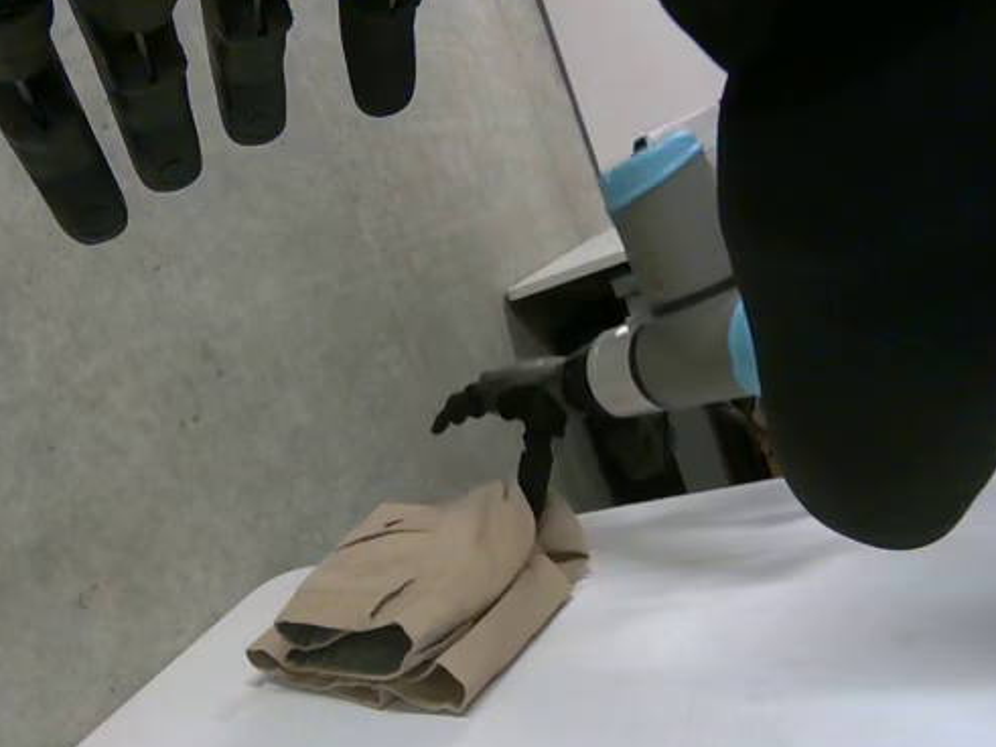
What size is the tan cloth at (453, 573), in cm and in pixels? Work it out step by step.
Actual size ≈ 20.3 cm
Opposite edges: (337, 696), (523, 500)
Apparent size = √((523 − 337)² + (696 − 500)²) = 270 px
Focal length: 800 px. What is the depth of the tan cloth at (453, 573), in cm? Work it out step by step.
Depth = focal length × actual size / apparent size = 800 × 20.3 / 270 = 60.1 cm
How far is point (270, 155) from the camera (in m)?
1.154
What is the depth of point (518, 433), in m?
1.646
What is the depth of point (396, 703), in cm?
55.1
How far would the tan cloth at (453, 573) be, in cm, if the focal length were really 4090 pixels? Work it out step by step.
Depth = focal length × actual size / apparent size = 4090 × 20.3 / 270 = 307.5 cm
